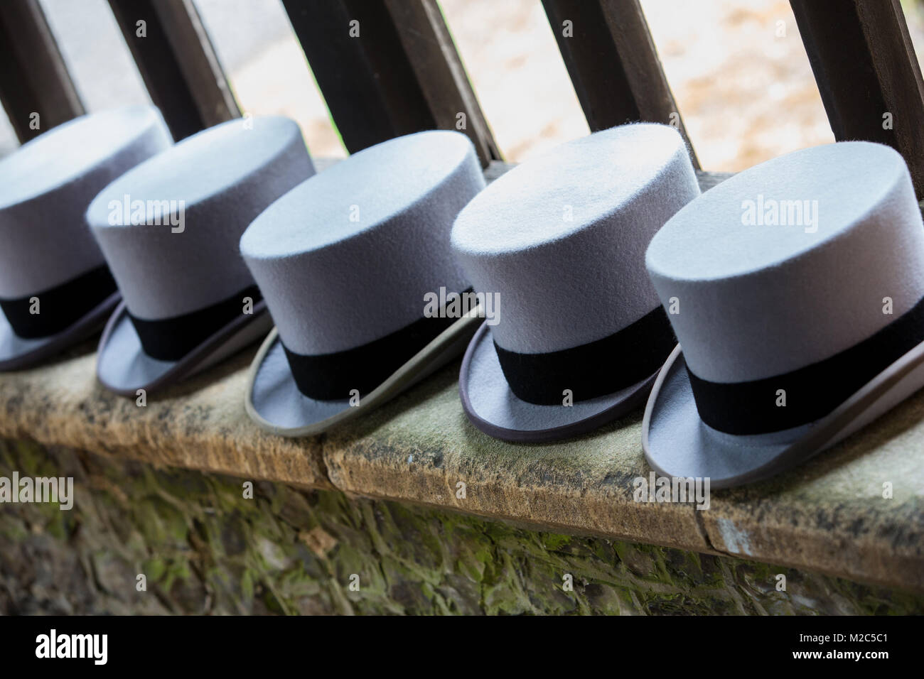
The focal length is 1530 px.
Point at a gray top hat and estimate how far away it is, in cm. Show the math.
Position in the image: (569, 282)
Endpoints: (519, 440), (622, 126)
Apparent size = √((622 − 519)² + (440 − 126)²) = 330 px
Physical size ≈ 22.0 cm
Distance = focal length × physical size / apparent size = 1530 × 22.0 / 330 = 102.0 cm
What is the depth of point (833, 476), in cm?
91.6
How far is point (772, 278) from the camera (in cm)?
88.5
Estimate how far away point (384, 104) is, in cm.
127.1
